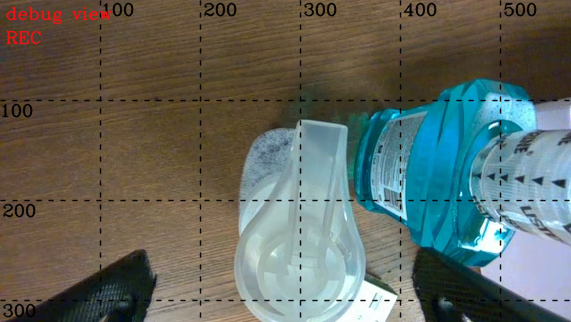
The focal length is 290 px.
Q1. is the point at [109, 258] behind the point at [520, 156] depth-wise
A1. yes

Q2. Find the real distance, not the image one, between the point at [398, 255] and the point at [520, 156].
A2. 6.5 in

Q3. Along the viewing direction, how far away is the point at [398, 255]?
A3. 9.8 in

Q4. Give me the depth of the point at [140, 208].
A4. 9.5 in

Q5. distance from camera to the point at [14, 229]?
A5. 9.4 in

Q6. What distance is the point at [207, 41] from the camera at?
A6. 9.3 in

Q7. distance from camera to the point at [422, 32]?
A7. 9.4 in

